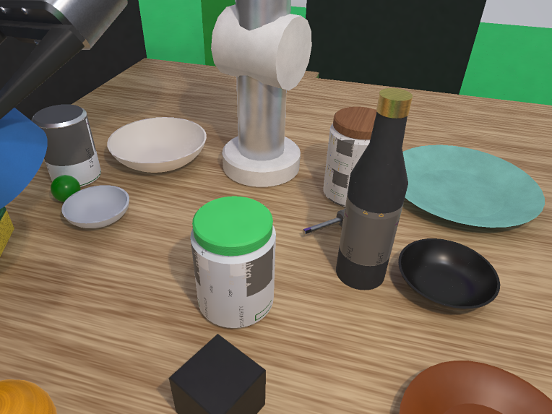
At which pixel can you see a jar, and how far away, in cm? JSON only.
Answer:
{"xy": [234, 261], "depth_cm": 40.2}

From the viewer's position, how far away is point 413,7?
2202mm

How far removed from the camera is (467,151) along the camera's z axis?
2.444ft

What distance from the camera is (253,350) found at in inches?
17.50

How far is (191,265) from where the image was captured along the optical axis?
539 millimetres

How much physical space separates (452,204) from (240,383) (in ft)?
1.45

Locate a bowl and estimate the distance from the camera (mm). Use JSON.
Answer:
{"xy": [96, 206], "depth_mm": 623}

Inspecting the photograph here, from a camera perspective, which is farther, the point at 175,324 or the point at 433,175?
the point at 433,175

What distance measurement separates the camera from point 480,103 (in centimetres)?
96.6

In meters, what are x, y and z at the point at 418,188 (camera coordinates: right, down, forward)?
(0.224, -0.028, 0.681)

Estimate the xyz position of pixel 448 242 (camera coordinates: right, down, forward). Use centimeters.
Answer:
(21.6, 4.4, 54.6)

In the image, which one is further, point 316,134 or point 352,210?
point 316,134

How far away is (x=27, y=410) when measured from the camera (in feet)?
1.06

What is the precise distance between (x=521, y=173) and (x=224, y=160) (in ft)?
1.55

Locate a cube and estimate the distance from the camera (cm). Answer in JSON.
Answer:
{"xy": [219, 384], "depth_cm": 35.2}

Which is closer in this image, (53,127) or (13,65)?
(53,127)

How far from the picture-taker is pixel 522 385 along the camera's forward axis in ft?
1.32

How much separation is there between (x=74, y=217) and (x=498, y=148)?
730mm

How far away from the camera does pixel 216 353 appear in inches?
14.76

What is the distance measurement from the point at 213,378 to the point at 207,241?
117 mm
